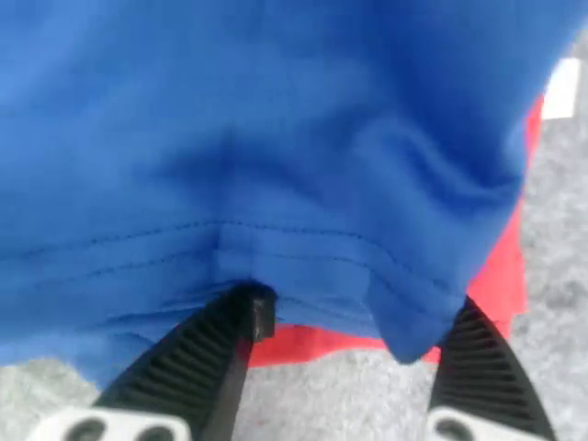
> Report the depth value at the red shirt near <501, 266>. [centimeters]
around 14 cm
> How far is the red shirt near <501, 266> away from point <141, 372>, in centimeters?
around 11 cm
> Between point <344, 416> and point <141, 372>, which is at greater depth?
point <344, 416>
